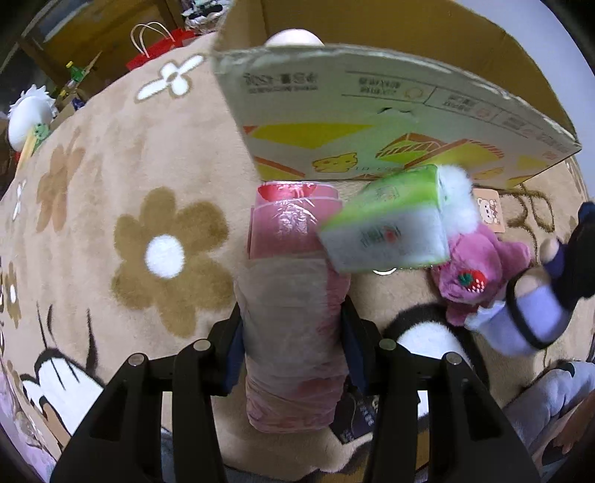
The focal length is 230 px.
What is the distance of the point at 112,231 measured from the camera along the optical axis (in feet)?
0.511

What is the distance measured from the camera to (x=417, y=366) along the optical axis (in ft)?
0.211

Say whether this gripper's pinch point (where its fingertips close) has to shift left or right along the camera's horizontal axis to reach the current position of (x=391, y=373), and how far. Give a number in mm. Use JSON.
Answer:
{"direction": "right", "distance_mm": 31}

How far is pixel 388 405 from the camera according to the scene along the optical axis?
1.87 inches

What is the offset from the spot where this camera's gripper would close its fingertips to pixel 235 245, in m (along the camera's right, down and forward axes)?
(-0.040, -0.033, 0.023)

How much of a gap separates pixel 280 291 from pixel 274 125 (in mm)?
73

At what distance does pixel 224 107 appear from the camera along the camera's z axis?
0.175 meters

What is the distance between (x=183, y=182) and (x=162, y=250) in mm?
56

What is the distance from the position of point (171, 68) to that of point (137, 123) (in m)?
0.092

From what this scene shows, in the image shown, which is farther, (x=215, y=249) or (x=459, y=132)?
(x=215, y=249)

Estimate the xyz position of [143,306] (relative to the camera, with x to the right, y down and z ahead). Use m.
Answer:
(-0.117, 0.050, 0.145)

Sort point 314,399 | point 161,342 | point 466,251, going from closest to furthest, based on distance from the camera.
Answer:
point 314,399, point 466,251, point 161,342

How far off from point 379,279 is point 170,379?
0.441 ft

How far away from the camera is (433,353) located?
0.136 meters

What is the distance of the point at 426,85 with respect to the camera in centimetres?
5.8

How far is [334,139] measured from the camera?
104 millimetres

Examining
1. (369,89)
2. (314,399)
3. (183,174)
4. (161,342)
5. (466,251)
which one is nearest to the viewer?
(369,89)

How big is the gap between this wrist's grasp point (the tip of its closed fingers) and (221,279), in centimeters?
5.4

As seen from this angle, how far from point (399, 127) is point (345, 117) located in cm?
2.8

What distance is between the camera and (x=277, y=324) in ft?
0.308

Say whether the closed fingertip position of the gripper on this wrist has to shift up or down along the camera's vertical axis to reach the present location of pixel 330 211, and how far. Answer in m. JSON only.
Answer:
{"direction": "up", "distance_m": 0.050}

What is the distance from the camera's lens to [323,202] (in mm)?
106

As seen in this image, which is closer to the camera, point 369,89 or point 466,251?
point 369,89

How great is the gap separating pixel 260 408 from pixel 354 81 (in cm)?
14.1

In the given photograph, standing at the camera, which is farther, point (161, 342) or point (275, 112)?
point (161, 342)

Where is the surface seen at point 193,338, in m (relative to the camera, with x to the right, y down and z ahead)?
(-0.072, 0.068, 0.142)

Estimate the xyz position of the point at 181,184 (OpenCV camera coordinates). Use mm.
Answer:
(-90, -46, 162)
